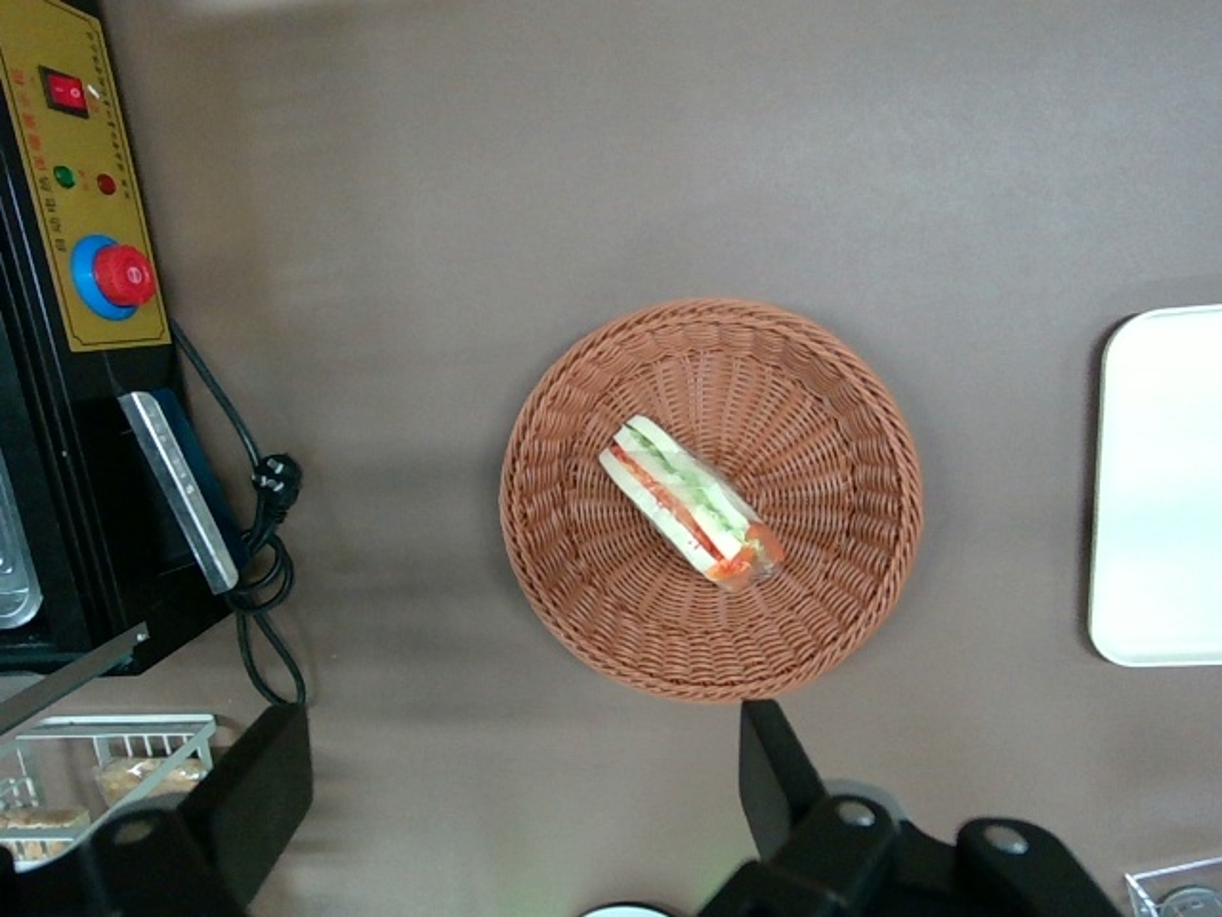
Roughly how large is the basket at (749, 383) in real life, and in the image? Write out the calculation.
True size: about 29.0 cm
Opposite edges: (501, 499), (919, 499)
Size in pixels = 919 - 501 = 418 px
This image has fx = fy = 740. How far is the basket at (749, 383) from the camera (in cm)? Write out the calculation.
Depth = focal length * true size / size in pixels = 740 * 29.0 / 418 = 51.3 cm
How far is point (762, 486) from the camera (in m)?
0.552
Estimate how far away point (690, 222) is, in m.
0.529
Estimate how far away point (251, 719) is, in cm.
67.0
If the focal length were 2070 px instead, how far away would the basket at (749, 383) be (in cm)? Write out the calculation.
Depth = focal length * true size / size in pixels = 2070 * 29.0 / 418 = 143.6 cm
